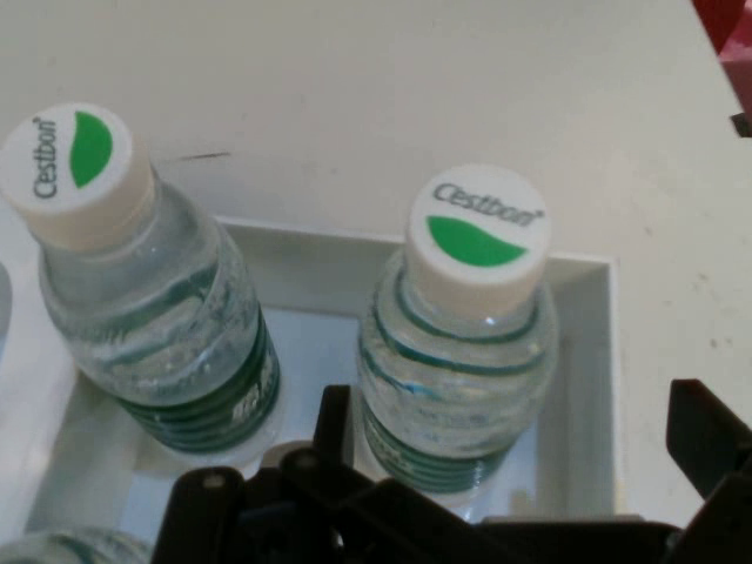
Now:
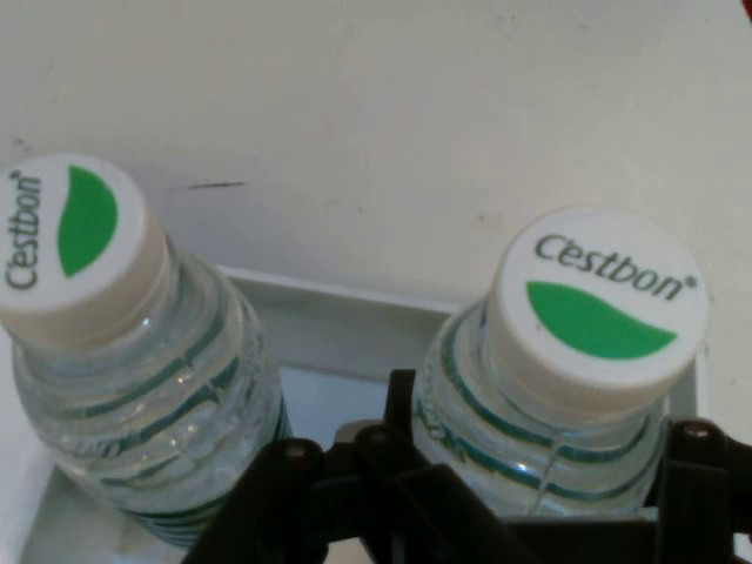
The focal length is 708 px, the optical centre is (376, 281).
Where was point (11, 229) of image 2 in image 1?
[36, 157]
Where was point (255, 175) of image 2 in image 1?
[242, 147]
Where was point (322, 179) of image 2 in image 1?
[302, 148]
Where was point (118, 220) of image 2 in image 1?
[113, 146]
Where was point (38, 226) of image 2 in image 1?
[55, 154]
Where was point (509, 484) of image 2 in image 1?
[417, 343]
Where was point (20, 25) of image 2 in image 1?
[29, 22]
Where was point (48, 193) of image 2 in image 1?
[62, 131]
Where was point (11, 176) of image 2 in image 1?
[33, 121]
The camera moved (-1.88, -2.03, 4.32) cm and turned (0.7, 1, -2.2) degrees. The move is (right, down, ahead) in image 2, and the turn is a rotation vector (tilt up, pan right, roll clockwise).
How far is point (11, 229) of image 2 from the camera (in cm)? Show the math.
Match in image 1: (36, 157)
Lens distortion: small
Corrected for the turn = (36, 157) rotated by (-0.7, -1, 2.2) degrees = (26, 152)
Parallax in y = 152 − 229 = -77 px
Pixels from centre = 152 − 281 = -129 px
Depth = (focal length × move down − pixels from centre × move ahead) / parallax = (708 × (-2.03) − (-129) × 4.32) / (-77) = (-1437.24 − (-557.28)) / (-77) = -879.96 / (-77) = 11.4 cm
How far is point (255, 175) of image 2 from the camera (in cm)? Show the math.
Match in image 1: (242, 147)
Lens distortion: small
Corrected for the turn = (242, 147) rotated by (-0.7, -1, 2.2) degrees = (235, 150)
Parallax in y = 150 − 175 = -25 px
Pixels from centre = 150 − 281 = -131 px
Depth = (focal length × move down − pixels from centre × move ahead) / parallax = (708 × (-2.03) − (-131) × 4.32) / (-25) = (-1437.24 − (-565.92)) / (-25) = -871.32 / (-25) = 34.9 cm
